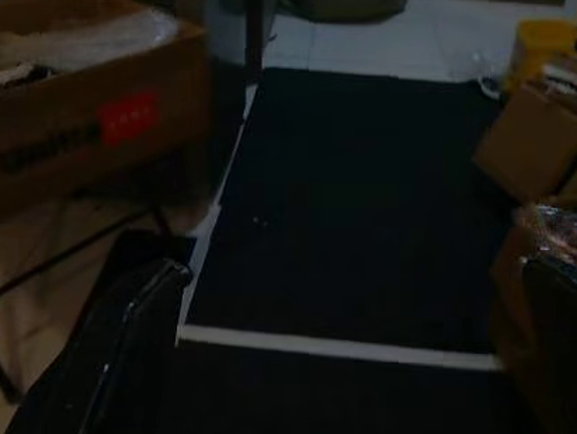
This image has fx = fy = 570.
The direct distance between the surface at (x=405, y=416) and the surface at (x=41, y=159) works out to 713mm.
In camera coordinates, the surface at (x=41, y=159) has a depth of 777mm.
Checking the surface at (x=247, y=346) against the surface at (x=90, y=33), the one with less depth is the surface at (x=90, y=33).
